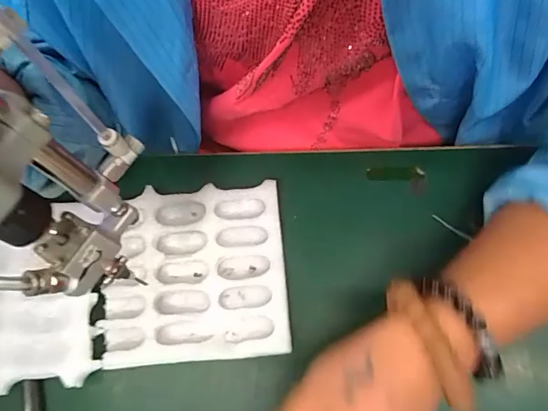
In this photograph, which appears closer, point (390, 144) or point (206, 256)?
point (206, 256)

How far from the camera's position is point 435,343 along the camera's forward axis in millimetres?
216

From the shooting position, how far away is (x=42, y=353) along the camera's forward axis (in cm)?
30.2

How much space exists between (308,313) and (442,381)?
0.130 m

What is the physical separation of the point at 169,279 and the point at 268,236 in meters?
0.083

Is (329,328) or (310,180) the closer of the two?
(329,328)

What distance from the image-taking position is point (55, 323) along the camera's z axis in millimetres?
310

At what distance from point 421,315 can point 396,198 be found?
0.495 ft

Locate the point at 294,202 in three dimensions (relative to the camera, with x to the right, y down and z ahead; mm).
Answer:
(17, -2, 365)

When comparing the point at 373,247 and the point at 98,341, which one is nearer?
the point at 98,341

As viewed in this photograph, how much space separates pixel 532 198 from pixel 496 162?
10.0 cm

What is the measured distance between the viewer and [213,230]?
1.102ft

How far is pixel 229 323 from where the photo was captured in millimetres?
323

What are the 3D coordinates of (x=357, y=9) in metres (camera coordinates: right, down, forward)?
(0.047, -0.109, 0.243)

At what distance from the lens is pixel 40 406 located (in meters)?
0.311

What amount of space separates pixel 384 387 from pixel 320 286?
13.5 cm

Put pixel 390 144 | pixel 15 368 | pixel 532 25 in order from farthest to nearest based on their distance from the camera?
pixel 390 144 → pixel 15 368 → pixel 532 25

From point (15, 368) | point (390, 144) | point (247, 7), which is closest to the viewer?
point (247, 7)

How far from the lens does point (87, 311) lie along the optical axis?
31.4 centimetres

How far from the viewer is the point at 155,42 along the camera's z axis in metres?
0.255

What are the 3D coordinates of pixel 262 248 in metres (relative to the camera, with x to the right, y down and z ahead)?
(-0.009, 0.032, 0.333)

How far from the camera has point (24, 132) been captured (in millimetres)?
150

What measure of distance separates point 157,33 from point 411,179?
0.225 m
